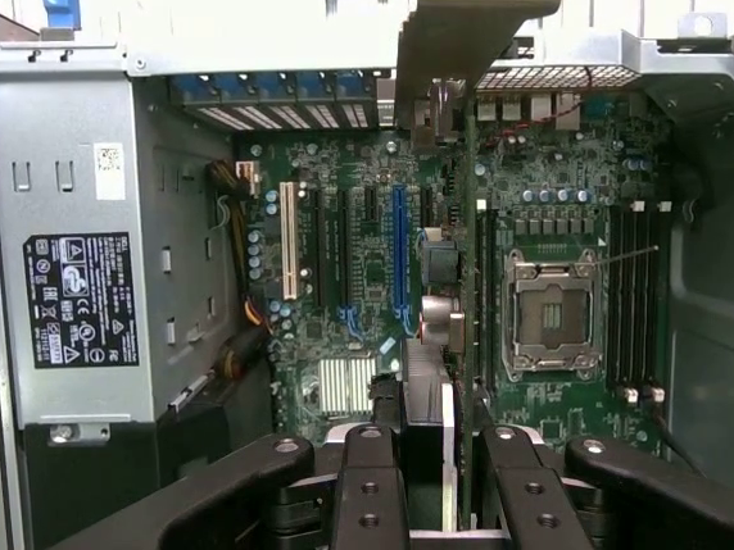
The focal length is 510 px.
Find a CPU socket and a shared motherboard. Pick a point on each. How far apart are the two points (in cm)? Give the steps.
CPU socket: at (548, 299), depth ≈ 38.5 cm
Shared motherboard: at (363, 232), depth ≈ 38.1 cm
Offset across the image ≈ 14.9 cm
Depth offset = 38.5 - 38.1 = 0.4 cm
Straight-line distance = sqrt(offset across the image^2 + depth offset^2) = sqrt(14.9^2 + 0.4^2) = 14.9 cm
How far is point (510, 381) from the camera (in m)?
0.391
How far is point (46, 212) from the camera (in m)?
0.232
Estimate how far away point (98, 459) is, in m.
0.244
